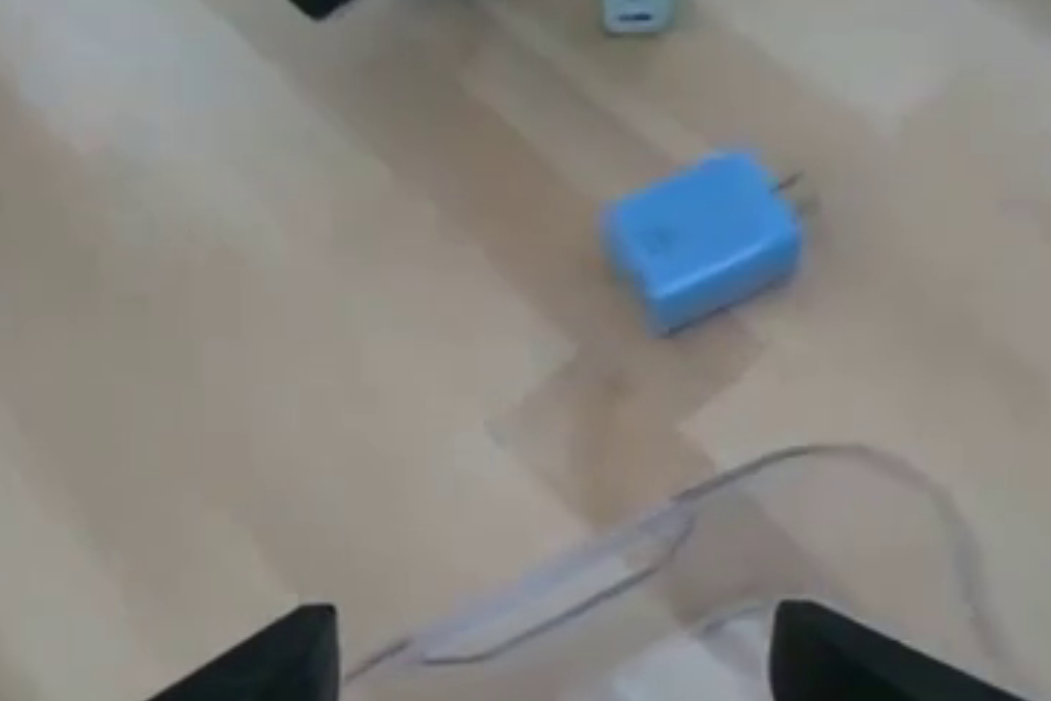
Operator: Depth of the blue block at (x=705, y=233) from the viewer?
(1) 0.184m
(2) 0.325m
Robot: 2
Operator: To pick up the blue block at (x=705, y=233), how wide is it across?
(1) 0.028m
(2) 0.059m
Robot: 2
